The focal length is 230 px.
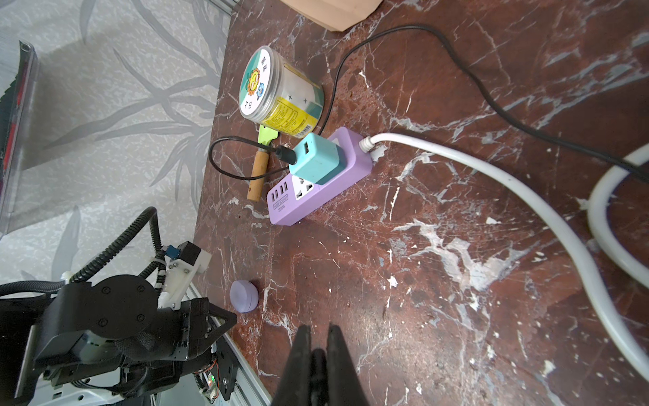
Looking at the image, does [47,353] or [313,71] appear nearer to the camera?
[47,353]

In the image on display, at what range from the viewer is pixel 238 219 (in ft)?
1.519

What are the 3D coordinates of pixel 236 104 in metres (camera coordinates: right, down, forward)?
(-0.188, -0.217, 0.533)

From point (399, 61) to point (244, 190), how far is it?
1.111 feet

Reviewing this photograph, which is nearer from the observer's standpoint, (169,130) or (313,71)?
(313,71)

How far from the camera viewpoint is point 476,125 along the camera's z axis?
18.5 centimetres

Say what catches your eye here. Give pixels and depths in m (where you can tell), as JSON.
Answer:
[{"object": "teal charger", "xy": [316, 158], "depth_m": 0.211}, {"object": "black cable", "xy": [457, 63]}]

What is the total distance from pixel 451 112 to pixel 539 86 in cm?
5.6

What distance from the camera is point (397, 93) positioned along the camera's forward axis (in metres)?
0.239

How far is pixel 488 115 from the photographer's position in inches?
7.07

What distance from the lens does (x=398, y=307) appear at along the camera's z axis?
21.3 cm

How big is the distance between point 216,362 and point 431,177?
48.2 centimetres

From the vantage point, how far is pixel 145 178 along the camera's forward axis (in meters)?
0.609

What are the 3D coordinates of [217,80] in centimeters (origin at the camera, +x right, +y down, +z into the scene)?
(-29.9, -34.6, 68.3)

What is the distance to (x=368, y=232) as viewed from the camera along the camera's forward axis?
24.5cm

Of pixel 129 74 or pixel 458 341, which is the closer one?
pixel 458 341

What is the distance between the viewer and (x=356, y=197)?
261 mm

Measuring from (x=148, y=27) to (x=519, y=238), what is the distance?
812mm
